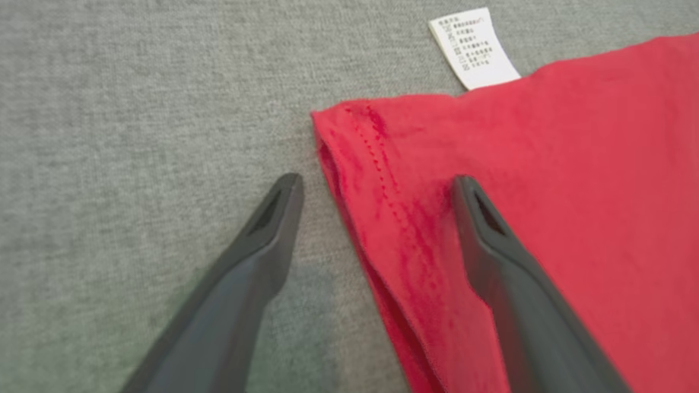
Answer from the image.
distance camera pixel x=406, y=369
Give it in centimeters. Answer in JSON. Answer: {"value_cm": 9.3}
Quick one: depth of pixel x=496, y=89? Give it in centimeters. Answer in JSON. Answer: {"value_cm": 12.5}
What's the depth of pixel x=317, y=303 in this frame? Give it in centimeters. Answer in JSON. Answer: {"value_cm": 9.3}
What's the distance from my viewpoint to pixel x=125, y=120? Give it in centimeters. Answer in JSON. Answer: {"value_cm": 9.1}
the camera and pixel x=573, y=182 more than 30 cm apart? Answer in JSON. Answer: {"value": false}
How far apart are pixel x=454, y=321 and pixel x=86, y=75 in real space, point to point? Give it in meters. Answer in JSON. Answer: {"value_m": 0.113}
